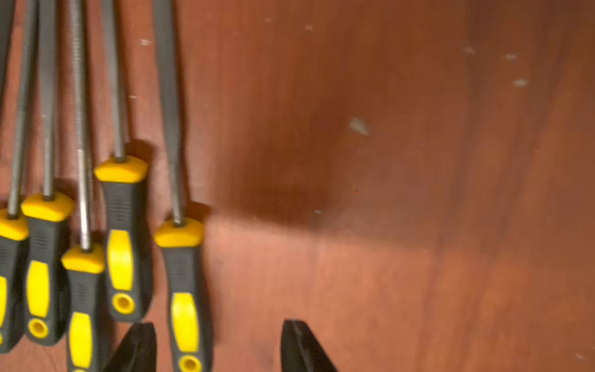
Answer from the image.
Question: Camera-to-pixel (282,146) range?
Answer: 125 millimetres

Question: please estimate depth for the yellow-and-black-handled steel file near (184,296)
Answer: 132 millimetres

Question: Tell me the distance between the camera and pixel (576,371).
Answer: 164 millimetres

Question: What is the depth value of pixel (242,115)?
Answer: 120 millimetres

Question: Range to pixel (81,292)?
Answer: 133 millimetres

Question: I want to know how far pixel (143,346) is from the yellow-and-black-handled steel file near (184,296).
Answer: 48 millimetres

Question: what's the real distance pixel (81,292) to pixel (282,146)
Answer: 94 millimetres

Question: What's the depth to pixel (593,228)?
Answer: 142 millimetres

